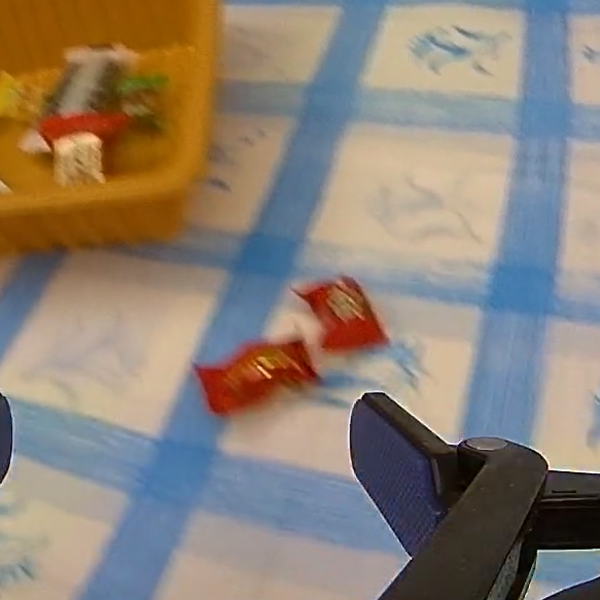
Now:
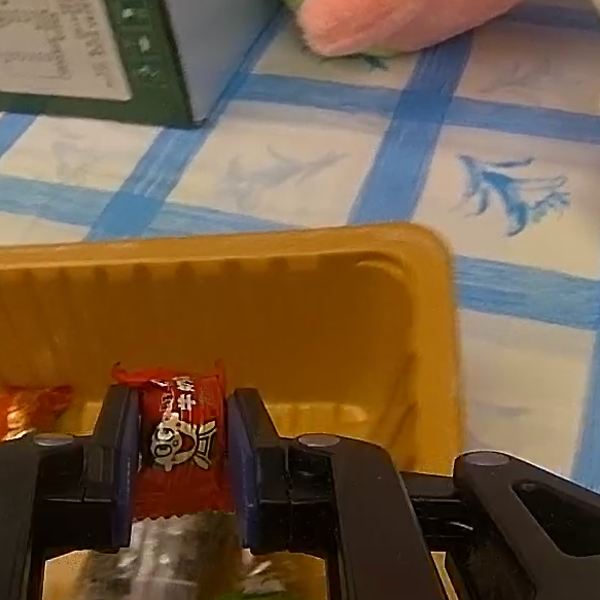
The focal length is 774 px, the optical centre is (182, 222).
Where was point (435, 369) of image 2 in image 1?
out of view
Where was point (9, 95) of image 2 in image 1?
out of view
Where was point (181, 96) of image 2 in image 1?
out of view
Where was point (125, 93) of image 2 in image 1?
out of view
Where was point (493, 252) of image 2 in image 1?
out of view
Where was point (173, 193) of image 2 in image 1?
out of view
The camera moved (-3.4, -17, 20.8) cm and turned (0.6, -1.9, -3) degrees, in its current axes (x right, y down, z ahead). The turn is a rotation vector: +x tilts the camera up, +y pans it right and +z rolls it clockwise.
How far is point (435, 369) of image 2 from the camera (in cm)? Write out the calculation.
Same point in image 1: out of view, so can't triangulate
Depth ≈ 20.0 cm
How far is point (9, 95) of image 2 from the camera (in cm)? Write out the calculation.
Same point in image 1: out of view, so can't triangulate
Depth ≈ 46.1 cm
